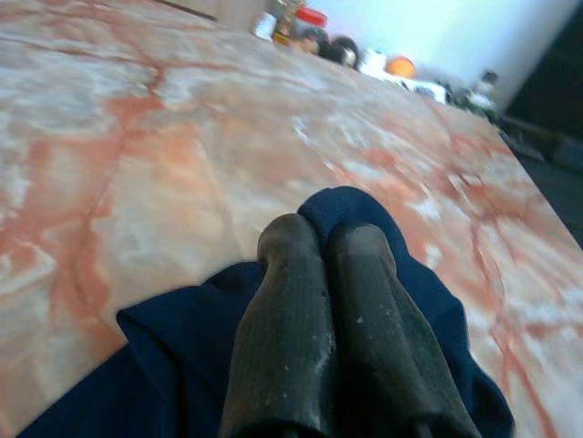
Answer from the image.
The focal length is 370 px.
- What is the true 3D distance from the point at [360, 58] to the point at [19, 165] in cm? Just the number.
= 112.2
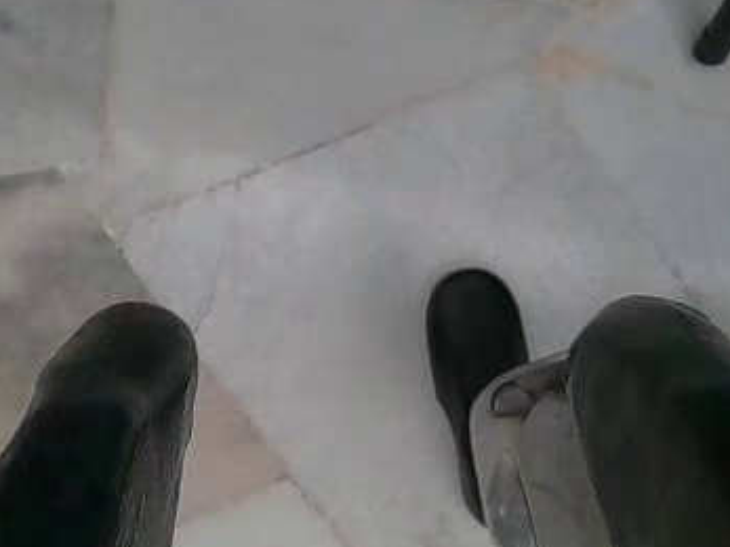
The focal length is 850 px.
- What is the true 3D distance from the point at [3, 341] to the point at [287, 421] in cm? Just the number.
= 22.6
